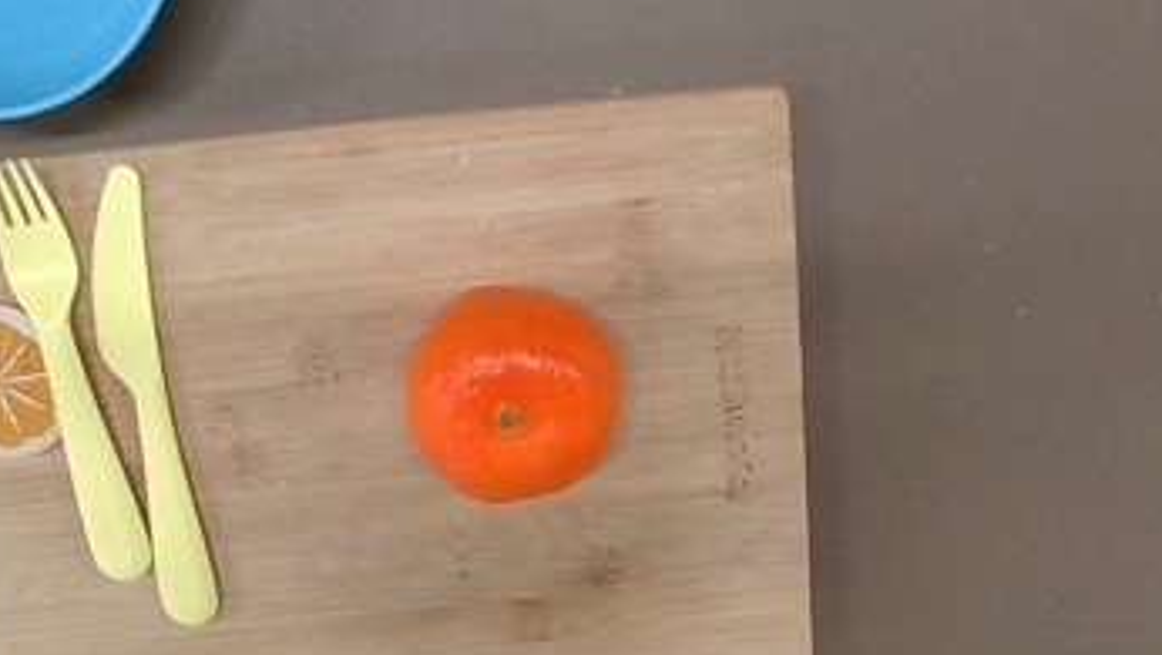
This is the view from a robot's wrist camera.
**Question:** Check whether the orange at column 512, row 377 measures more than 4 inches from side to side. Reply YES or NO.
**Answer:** NO

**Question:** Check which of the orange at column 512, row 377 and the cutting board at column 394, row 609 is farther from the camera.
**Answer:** cutting board

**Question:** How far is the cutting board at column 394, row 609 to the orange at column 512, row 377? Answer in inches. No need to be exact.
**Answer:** 5

